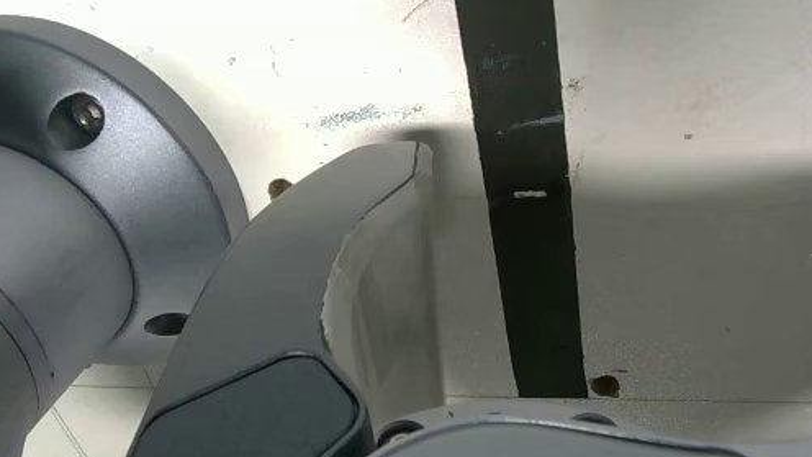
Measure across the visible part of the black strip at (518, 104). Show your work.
Actual span ≈ 1.9 cm
Edge pixels: (473, 110), (561, 99)
Span in the image = sqrt((561 - 473)^2 + (110 - 99)^2) = 89 px
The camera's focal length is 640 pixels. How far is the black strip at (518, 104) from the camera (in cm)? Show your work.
Distance from the camera = focal length * actual span / span in the image = 640 * 1.9 / 89 = 13.7 cm
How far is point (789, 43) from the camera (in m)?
0.12
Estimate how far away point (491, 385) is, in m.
0.19
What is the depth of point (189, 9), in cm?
14.4
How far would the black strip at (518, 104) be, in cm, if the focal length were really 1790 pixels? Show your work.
Distance from the camera = focal length * actual span / span in the image = 1790 * 1.9 / 89 = 38.2 cm
